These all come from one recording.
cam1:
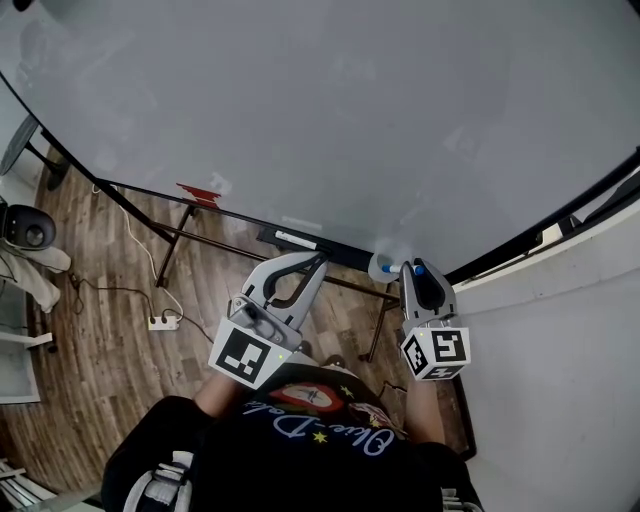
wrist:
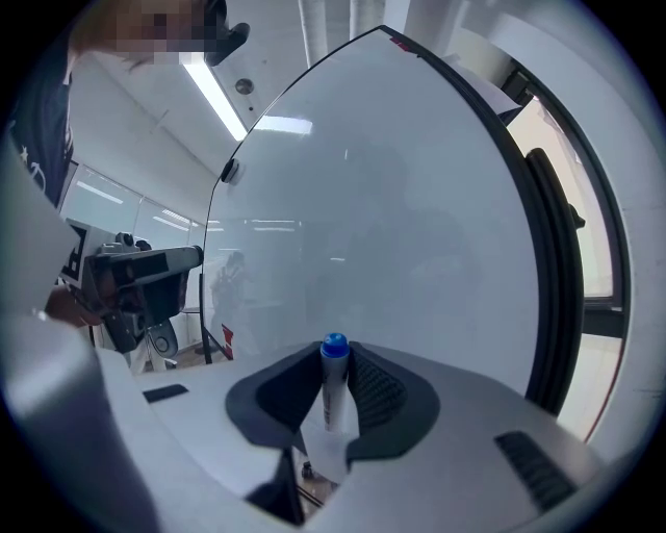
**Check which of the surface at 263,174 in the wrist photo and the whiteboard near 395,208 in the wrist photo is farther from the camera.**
The surface at 263,174 in the wrist photo.

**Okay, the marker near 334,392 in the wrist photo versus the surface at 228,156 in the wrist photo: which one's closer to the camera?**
The marker near 334,392 in the wrist photo.

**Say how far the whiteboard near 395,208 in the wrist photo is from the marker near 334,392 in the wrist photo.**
0.164 m.

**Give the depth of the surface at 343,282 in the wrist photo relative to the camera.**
0.170 m.

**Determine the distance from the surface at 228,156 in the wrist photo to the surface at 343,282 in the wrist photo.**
3.339 m.

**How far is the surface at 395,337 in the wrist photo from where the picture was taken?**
0.131 m.

